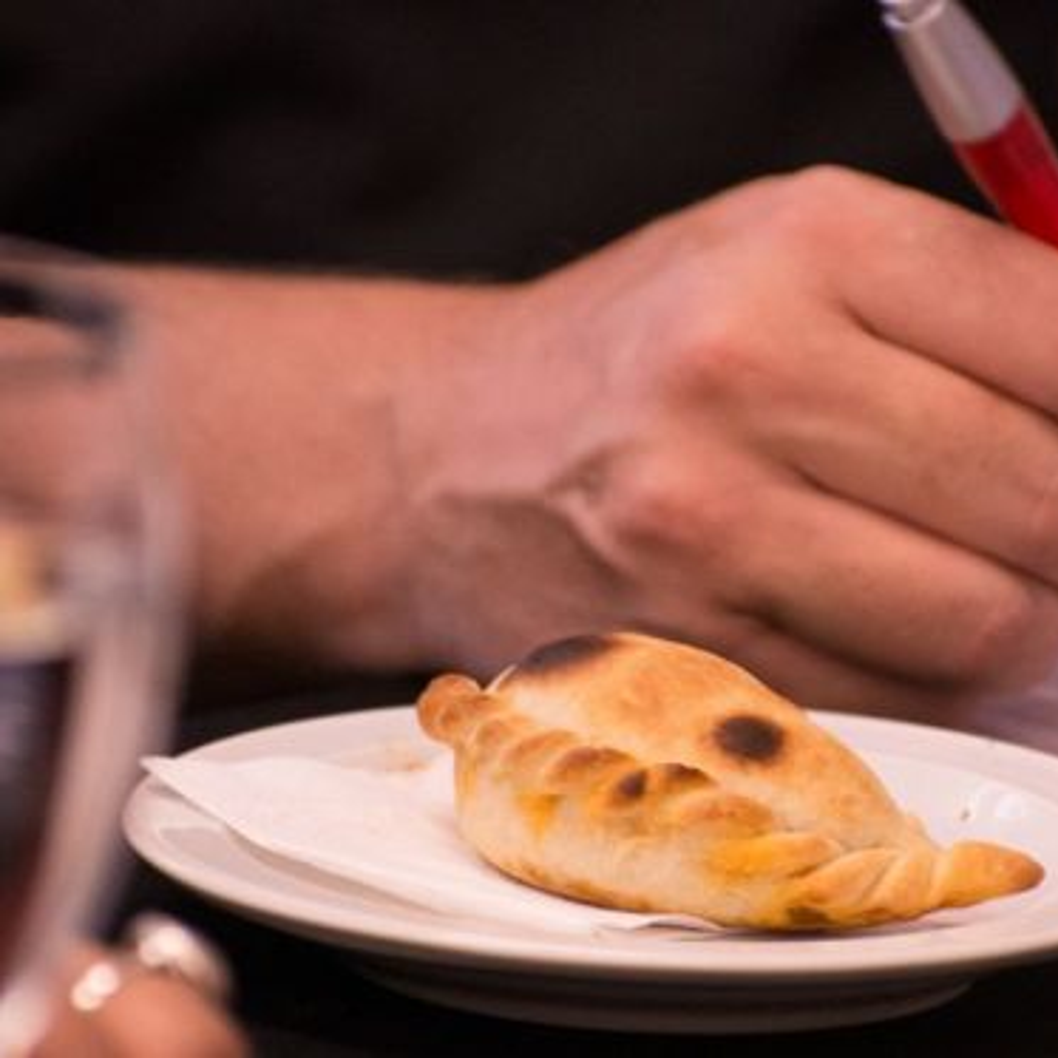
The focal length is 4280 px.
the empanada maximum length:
102 millimeters.
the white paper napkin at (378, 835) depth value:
704 millimeters.
